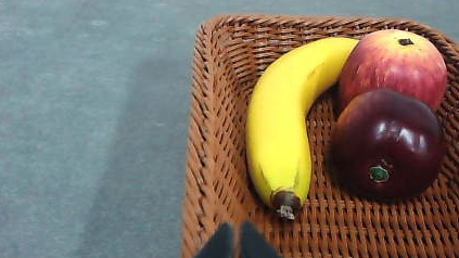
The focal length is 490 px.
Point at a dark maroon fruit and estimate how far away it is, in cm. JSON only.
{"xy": [387, 143], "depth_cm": 27.0}
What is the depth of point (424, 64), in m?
0.317
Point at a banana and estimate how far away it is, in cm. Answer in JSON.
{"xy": [283, 125], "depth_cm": 28.6}
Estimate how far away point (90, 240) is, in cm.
26.9
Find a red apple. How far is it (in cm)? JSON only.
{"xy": [394, 64], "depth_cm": 31.4}
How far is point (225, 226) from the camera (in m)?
0.120
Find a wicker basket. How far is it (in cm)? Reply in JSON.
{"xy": [218, 141], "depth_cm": 26.5}
